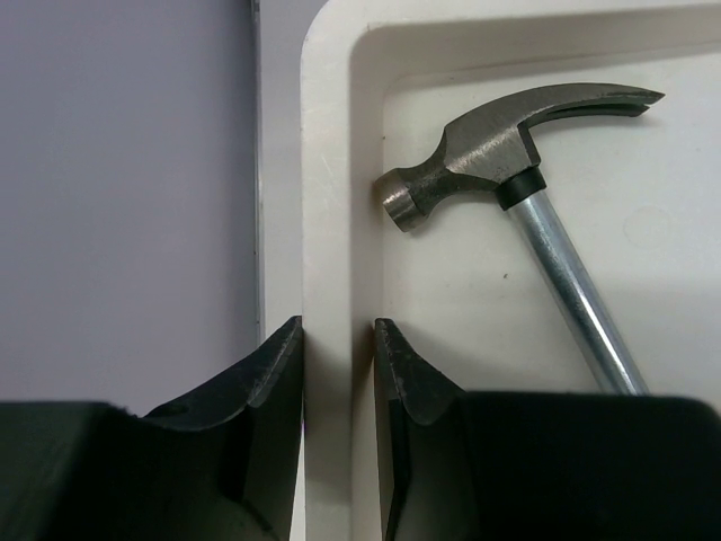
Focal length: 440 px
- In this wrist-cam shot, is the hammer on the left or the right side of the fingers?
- right
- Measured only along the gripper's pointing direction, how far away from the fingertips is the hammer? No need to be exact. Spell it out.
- three centimetres
